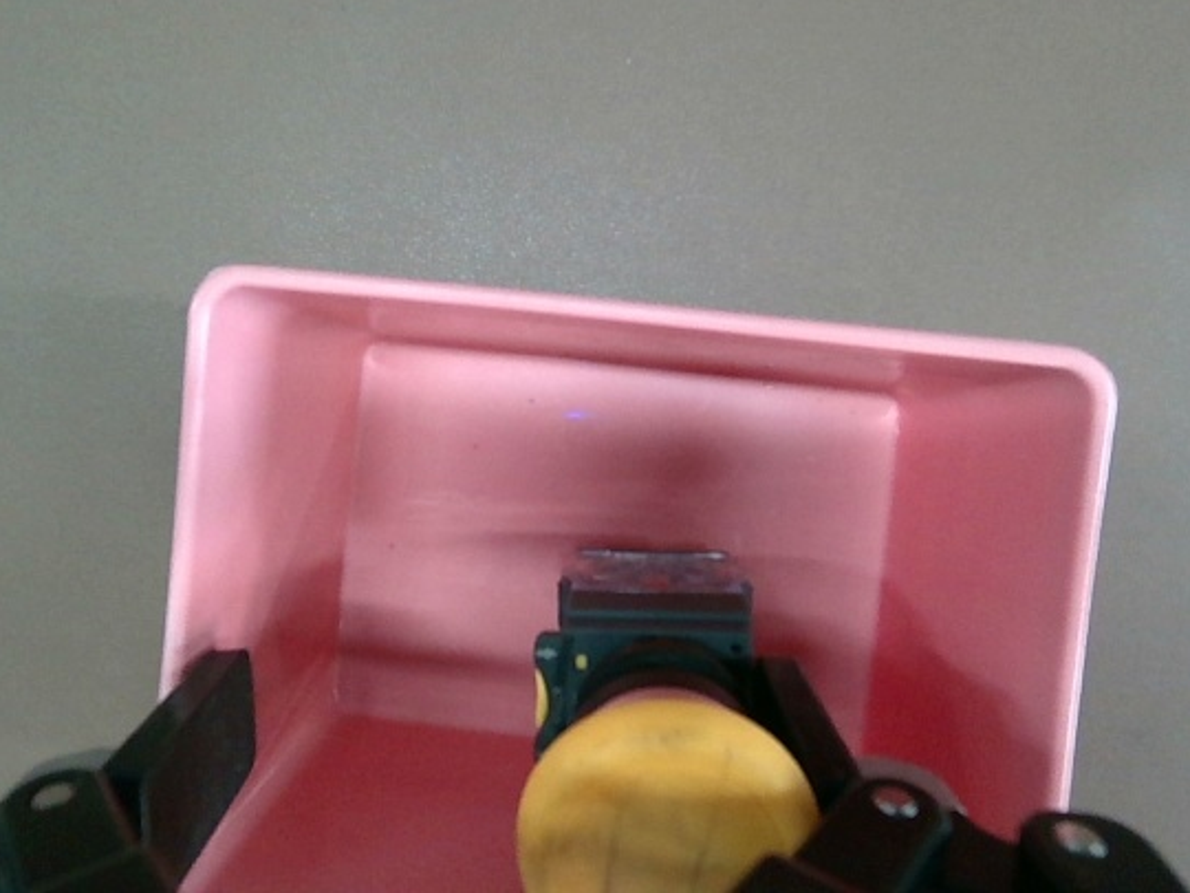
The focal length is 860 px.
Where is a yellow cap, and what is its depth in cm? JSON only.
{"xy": [662, 794], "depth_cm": 11.1}
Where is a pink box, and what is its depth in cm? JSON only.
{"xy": [402, 450], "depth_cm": 20.2}
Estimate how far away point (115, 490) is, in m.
0.21
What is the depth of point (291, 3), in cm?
20.3
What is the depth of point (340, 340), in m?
0.19
